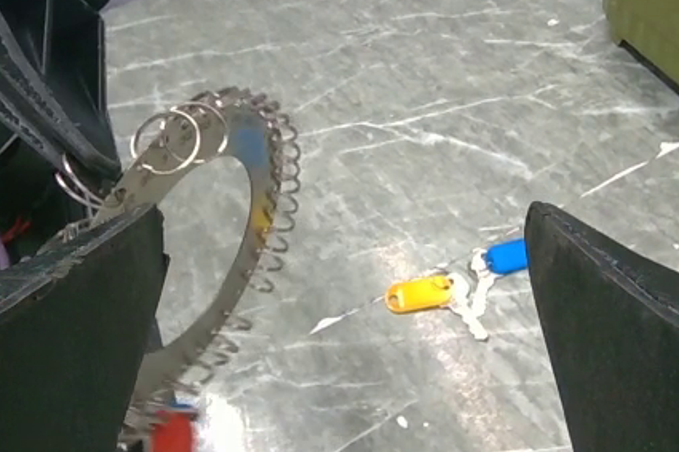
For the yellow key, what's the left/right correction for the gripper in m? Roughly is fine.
0.05 right
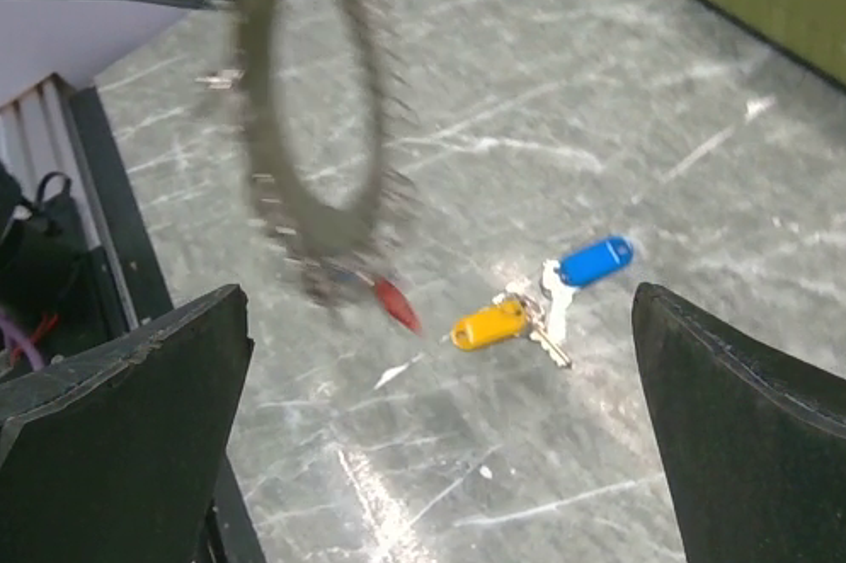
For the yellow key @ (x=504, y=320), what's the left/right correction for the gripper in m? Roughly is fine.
0.03 right
